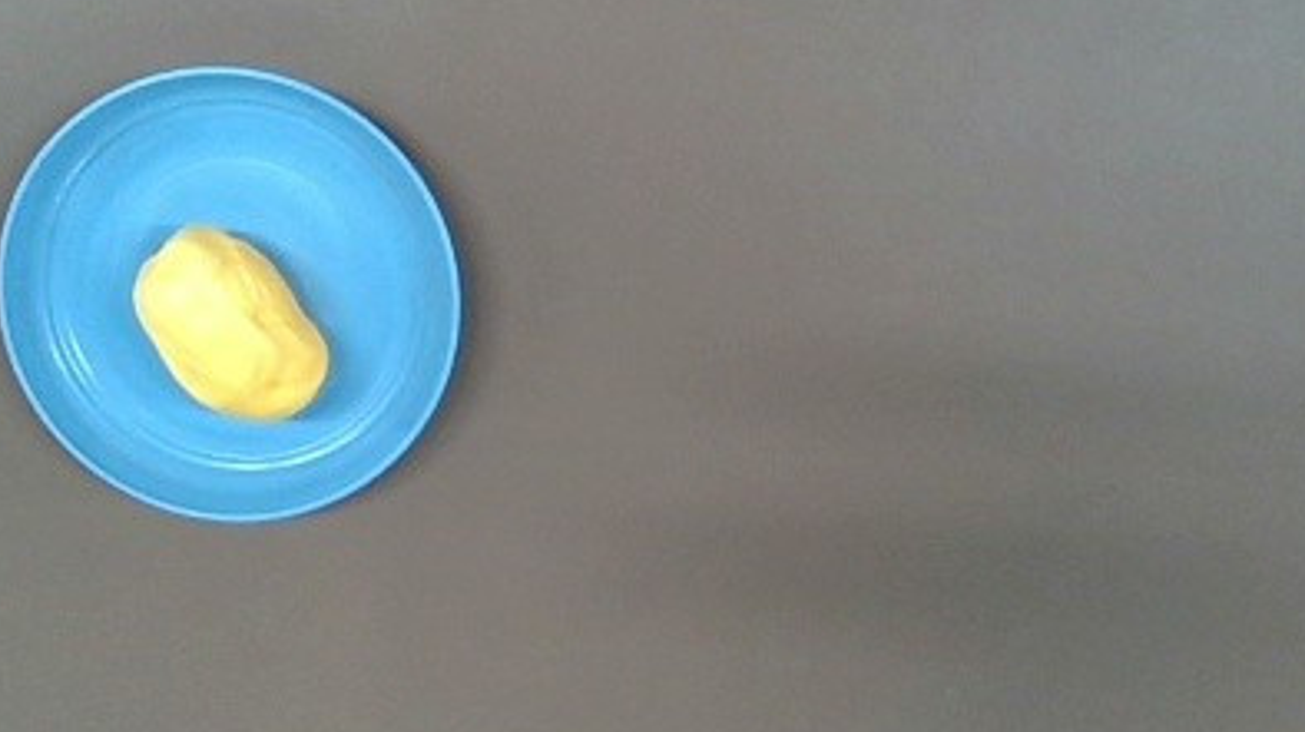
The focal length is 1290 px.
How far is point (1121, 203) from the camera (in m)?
0.558
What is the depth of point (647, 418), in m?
0.579
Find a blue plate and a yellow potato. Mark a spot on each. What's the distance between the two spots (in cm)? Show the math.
Blue plate: pixel (253, 154), depth ≈ 54.9 cm
Yellow potato: pixel (216, 309), depth ≈ 51.8 cm
Difference in the image plane ≈ 6.8 cm
Depth difference = 54.9 − 51.8 = 3.1 cm
Straight-line distance = √(difference in the image plane² + depth difference²) = √(6.8² + 3.1²) = 7.5 cm
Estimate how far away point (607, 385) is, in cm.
57.6
